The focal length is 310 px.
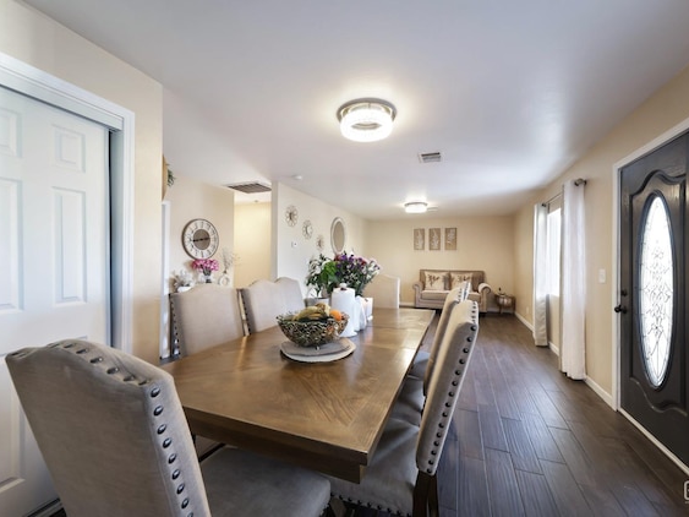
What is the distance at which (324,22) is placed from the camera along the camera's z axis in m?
1.42

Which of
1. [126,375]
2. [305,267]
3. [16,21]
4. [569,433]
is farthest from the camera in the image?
[305,267]

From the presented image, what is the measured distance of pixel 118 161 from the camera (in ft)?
5.61

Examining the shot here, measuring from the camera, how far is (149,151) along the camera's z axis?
1861 mm

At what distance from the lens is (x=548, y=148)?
2.97 m

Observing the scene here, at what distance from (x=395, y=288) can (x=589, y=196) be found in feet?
6.73

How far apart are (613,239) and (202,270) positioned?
14.4 feet

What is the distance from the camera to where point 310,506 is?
0.94 meters

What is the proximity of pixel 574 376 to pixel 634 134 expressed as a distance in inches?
86.9

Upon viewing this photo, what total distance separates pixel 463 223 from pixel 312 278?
638 cm

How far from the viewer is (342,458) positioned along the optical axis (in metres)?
0.76

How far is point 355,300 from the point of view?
1.89m

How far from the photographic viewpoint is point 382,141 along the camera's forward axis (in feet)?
9.31

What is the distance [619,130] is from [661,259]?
113cm

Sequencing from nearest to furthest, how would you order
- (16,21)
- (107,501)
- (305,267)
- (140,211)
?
(107,501), (16,21), (140,211), (305,267)

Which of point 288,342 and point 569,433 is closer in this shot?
point 288,342

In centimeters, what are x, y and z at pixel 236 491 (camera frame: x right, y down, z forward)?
(-33, 72, 94)

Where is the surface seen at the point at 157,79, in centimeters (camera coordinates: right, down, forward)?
(-115, -110, 186)

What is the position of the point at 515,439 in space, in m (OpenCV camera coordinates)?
(1.14, 1.21, 2.07)

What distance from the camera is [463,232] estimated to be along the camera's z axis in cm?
753

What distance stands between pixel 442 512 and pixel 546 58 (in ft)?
7.79

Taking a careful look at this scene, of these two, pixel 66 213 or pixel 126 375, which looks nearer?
pixel 126 375
